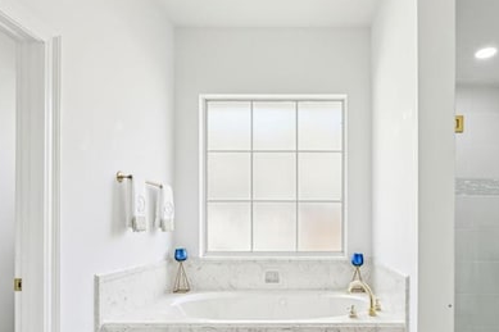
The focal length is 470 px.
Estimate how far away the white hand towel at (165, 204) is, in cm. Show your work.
Edge pixels: (165, 183), (165, 232)
Physical size ≈ 32.9 cm
Apparent size = 232 - 183 = 49 px
Depth = focal length · physical size / apparent size = 470 · 32.9 / 49 = 315.6 cm
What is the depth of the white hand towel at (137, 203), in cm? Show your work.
Edge pixels: (138, 176), (138, 232)
Physical size ≈ 32.2 cm
Apparent size = 232 - 176 = 56 px
Depth = focal length · physical size / apparent size = 470 · 32.2 / 56 = 270.3 cm
